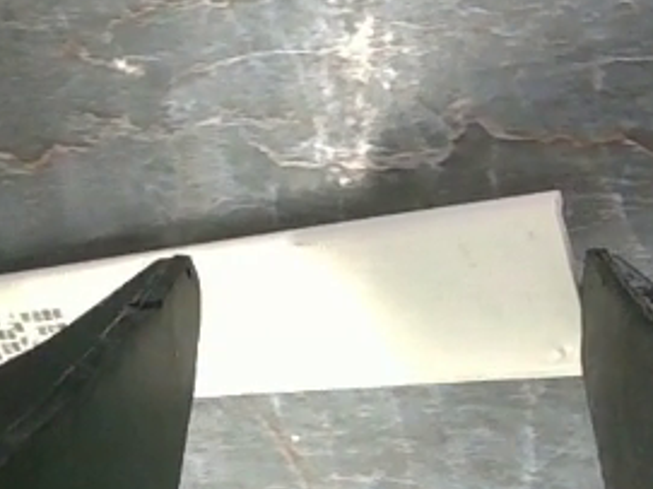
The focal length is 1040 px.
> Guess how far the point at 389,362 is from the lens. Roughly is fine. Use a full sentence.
From where the picture was taken, the point at 389,362 is about 17 centimeters away.
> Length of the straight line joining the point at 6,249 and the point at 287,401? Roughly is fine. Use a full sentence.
A string stretched from the point at 6,249 to the point at 287,401 would measure 7 centimeters.
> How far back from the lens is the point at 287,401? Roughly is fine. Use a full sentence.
The camera is separated from the point at 287,401 by 20 centimeters.
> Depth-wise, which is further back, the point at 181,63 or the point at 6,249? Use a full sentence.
Of the point at 181,63 and the point at 6,249, the camera is farther from the point at 6,249.
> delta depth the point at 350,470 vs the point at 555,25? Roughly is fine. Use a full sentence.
Taking the point at 555,25 as the reference, the point at 350,470 is farther away by 4 centimeters.
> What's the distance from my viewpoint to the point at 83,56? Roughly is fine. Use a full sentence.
Looking through the camera, the point at 83,56 is about 20 centimeters away.
